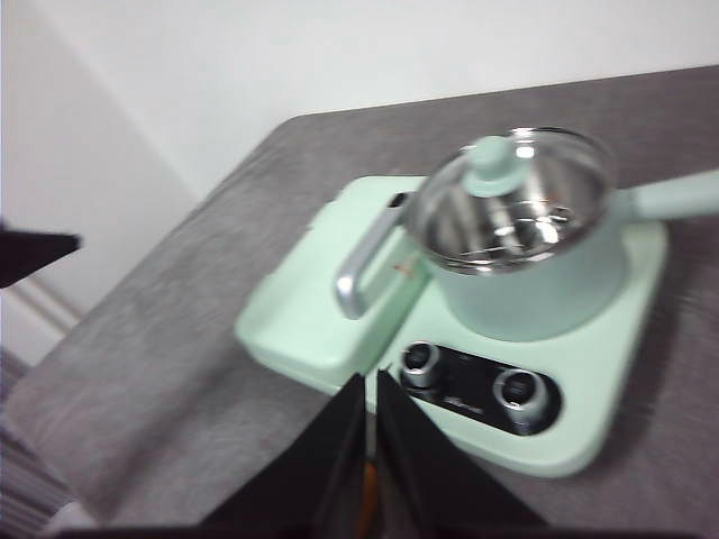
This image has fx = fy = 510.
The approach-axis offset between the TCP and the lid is 26.8 centimetres.
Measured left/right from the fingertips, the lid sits 11.3 centimetres right.
